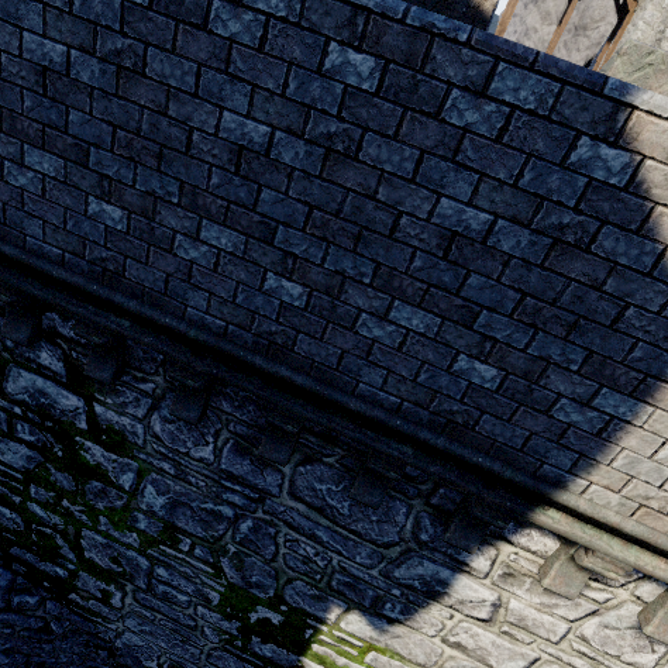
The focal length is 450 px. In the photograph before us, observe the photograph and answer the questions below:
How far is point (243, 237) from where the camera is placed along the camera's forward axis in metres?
3.25

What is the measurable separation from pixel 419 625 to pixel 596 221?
4.88 metres

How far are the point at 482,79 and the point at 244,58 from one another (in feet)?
4.65

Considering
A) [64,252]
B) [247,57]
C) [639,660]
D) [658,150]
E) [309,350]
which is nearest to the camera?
[658,150]

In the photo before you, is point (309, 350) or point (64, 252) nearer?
point (309, 350)

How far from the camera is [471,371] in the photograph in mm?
3213

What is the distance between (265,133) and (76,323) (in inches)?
104

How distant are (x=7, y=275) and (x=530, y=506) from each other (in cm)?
497

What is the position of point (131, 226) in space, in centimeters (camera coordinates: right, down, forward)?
(-154, -82, 345)

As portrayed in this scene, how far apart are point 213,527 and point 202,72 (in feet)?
16.0

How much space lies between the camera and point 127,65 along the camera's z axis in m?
2.95

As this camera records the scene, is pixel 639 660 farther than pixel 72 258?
Yes

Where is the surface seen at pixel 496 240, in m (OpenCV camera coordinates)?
(1.02, -0.58, 2.80)

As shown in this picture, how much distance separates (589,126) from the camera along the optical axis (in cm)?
243

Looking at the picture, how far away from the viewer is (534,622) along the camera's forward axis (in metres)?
4.77

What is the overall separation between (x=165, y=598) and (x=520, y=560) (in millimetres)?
4947

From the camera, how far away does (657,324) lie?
2.76 meters

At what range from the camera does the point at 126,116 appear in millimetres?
3098

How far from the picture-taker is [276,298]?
133 inches

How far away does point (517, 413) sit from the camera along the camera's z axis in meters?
3.25

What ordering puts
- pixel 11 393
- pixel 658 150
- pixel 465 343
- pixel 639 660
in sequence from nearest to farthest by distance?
pixel 658 150, pixel 465 343, pixel 639 660, pixel 11 393

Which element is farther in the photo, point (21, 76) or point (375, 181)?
point (21, 76)

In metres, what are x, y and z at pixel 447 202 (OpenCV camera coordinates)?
(0.70, -0.82, 2.78)
